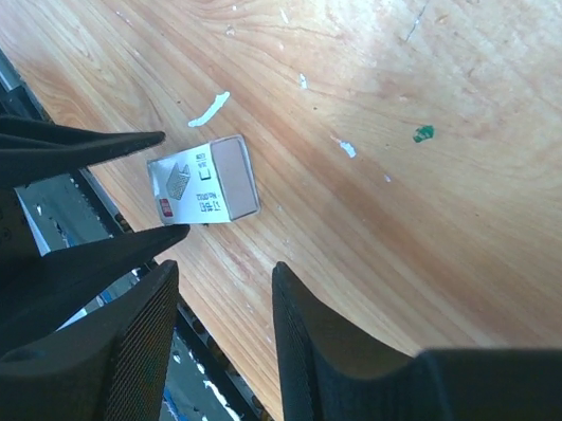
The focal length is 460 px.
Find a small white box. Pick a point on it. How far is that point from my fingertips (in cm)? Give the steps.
Where the fingertips would meet: pixel (224, 270), depth ≈ 14.9 cm
Small white box: pixel (204, 184), depth ≈ 17.5 cm
Forward = object depth - fingertip depth = 17.5 - 14.9 = 2.6 cm
Right of the fingertips ≈ -0.9 cm
Down from the fingertips ≈ -3.0 cm
Straight-line distance = sqrt(forward^2 + right^2 + down^2) = sqrt(2.6^2 + (-0.9)^2 + (-3.0)^2) = 4.1 cm
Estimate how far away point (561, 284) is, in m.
0.10
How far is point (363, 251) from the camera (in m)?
0.14
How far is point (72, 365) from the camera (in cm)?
6.4
